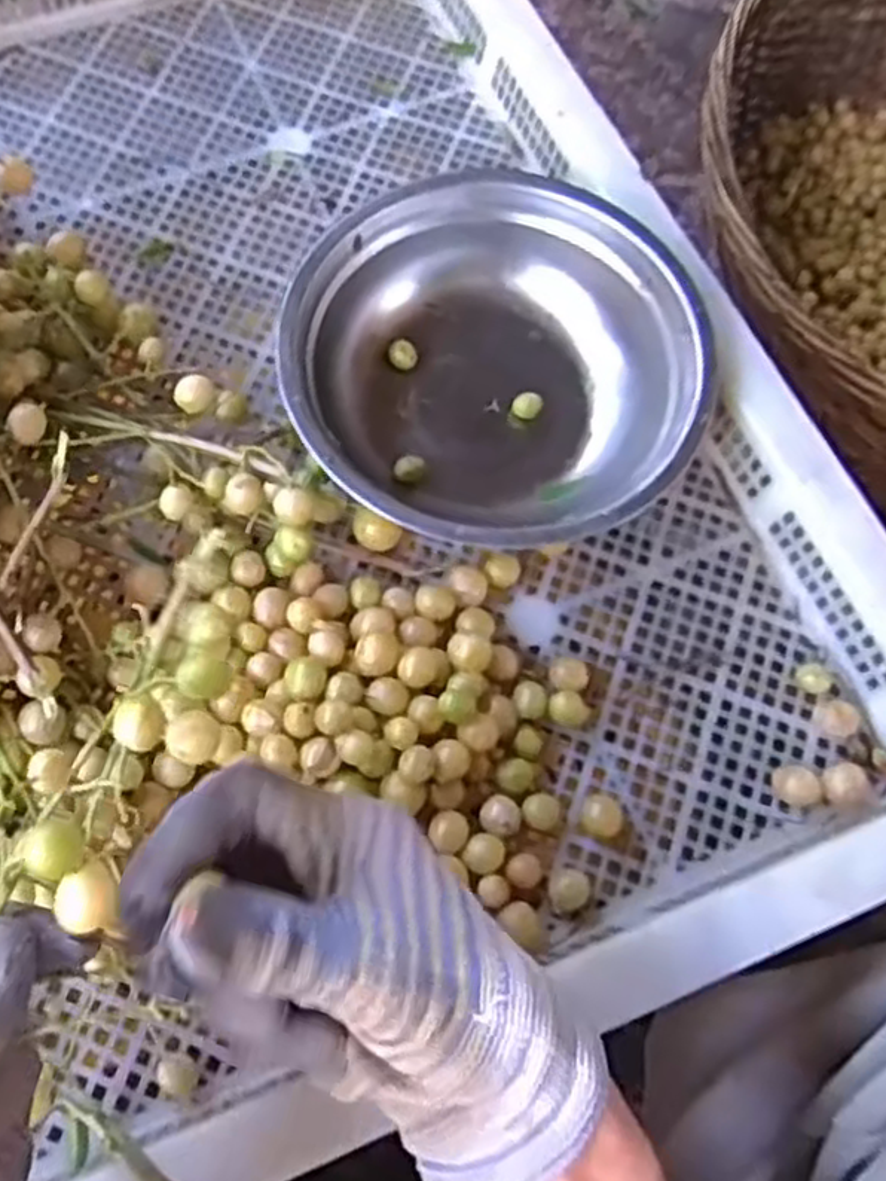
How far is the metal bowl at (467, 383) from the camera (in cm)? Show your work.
Opposite edges: (275, 359), (714, 359)
Physical size ≈ 19.9 cm
Apparent size = 714 − 275 = 439 px
Focal length ≈ 990 px
Depth = focal length × physical size / apparent size = 990 × 19.9 / 439 = 44.9 cm
